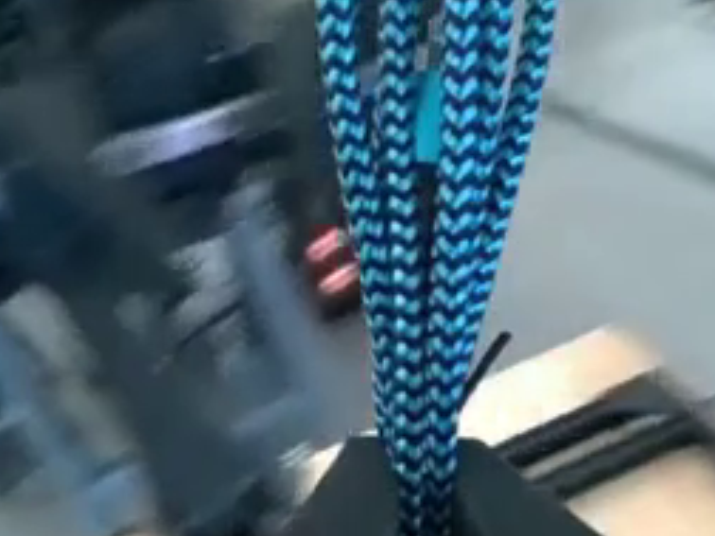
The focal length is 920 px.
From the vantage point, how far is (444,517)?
0.297ft

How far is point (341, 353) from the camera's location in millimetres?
2672

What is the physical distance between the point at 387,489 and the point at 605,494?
66.9 cm

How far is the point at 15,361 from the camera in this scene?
1.916 m

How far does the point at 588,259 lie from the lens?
9.138 feet

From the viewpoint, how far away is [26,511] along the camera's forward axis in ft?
8.109

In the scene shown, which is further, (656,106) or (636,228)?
(656,106)

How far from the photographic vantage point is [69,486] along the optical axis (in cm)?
206.7

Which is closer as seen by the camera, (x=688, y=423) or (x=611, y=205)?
(x=688, y=423)

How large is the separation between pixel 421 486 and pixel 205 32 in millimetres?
208

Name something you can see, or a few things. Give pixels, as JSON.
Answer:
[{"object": "blue braided USB cable", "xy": [421, 185]}]

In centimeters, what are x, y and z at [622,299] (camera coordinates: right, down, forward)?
(72.2, 8.8, 253.1)

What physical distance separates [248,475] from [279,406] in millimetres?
1624

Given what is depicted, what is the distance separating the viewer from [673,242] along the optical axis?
2.696 m

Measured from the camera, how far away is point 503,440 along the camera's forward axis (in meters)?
0.790

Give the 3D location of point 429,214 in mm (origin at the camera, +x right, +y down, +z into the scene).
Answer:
(7, -5, 89)

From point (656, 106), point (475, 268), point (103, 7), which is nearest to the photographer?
point (475, 268)

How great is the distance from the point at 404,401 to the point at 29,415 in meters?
2.022
